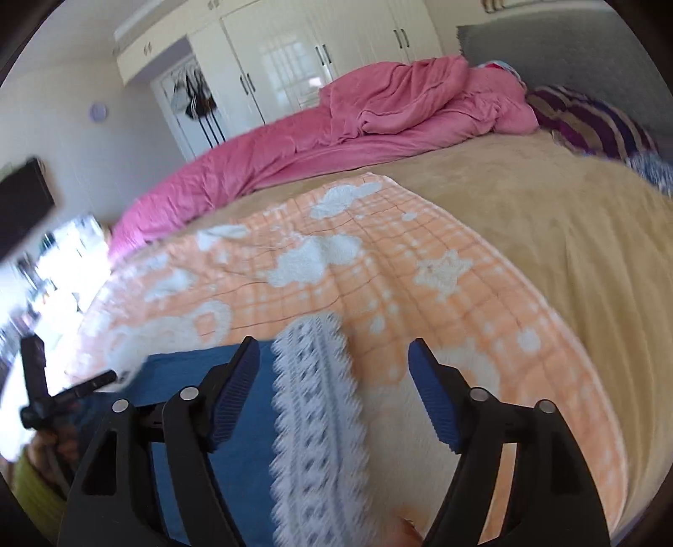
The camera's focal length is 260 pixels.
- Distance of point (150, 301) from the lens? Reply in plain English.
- The depth is 45.3 centimetres.
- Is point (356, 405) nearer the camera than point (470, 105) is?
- Yes
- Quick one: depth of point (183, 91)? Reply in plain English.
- About 224.6 centimetres.
